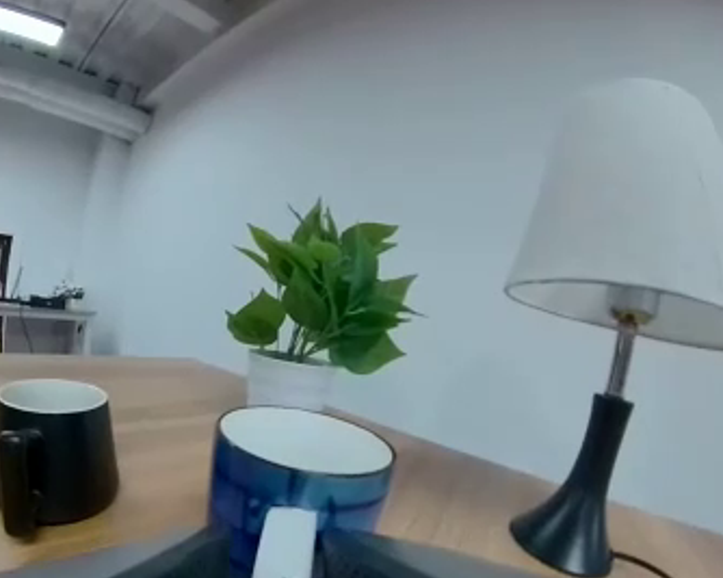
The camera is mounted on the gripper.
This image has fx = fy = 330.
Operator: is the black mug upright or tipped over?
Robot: The black mug is standing upright.
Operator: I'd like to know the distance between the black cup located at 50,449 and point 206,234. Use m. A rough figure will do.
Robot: 1.7
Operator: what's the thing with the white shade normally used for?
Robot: It's a lamp, used to light up the area around it.
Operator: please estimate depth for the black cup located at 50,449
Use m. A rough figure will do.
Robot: 0.1
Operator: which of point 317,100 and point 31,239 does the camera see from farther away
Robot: point 31,239
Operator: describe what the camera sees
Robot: A wooden table against a pale wall holds a black mug, a blue mug near the gripper, a leafy green plant in a white pot, and a lamp with a white shade and dark base.
